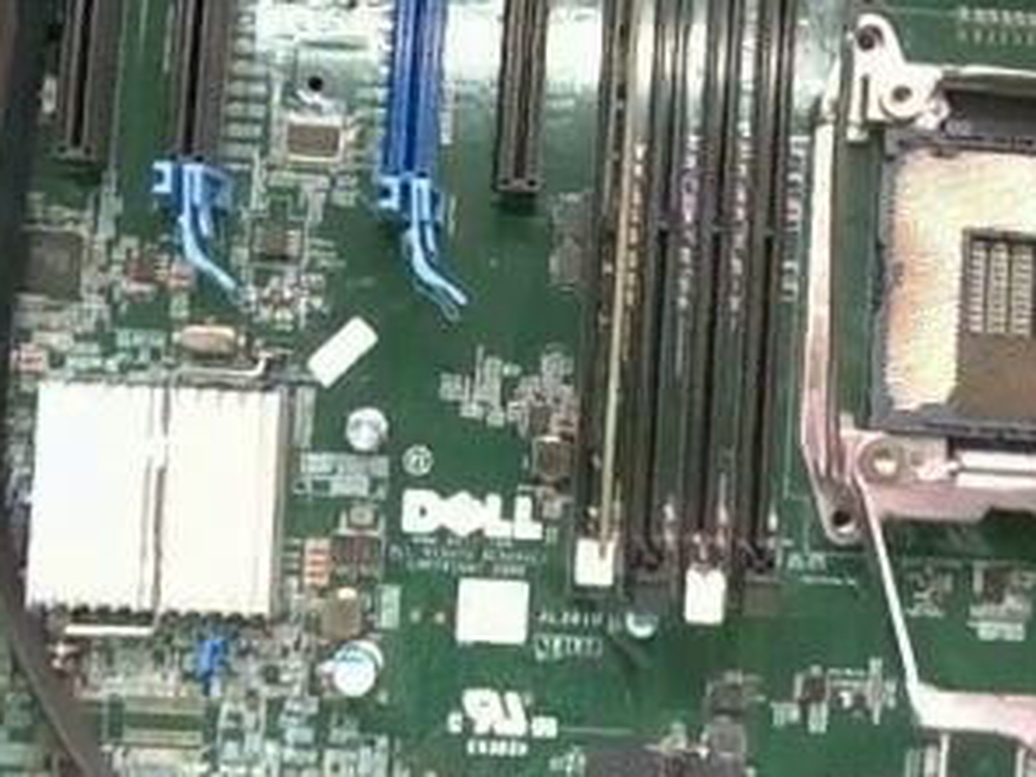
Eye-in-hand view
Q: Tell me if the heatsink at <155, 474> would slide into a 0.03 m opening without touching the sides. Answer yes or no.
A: No
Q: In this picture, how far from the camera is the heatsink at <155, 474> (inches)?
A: 10.0
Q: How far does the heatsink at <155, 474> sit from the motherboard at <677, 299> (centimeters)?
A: 10.3
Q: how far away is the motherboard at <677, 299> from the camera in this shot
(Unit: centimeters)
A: 26.5
